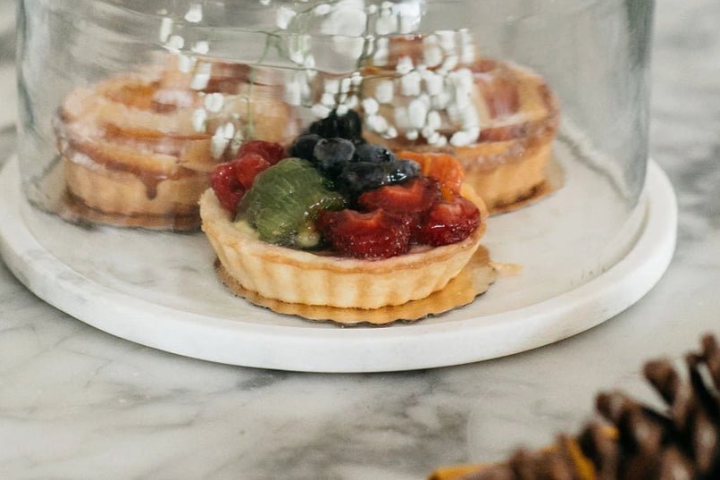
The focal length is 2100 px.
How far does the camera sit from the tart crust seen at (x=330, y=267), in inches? 27.6 in
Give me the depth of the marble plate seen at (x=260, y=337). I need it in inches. 27.4 in
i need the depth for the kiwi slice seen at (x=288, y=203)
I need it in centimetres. 71.1 cm
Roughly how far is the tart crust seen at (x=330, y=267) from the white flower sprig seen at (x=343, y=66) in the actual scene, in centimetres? 8.8 cm
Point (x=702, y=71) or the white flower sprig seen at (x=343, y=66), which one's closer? the white flower sprig seen at (x=343, y=66)
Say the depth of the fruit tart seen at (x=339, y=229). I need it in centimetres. 70.6 cm
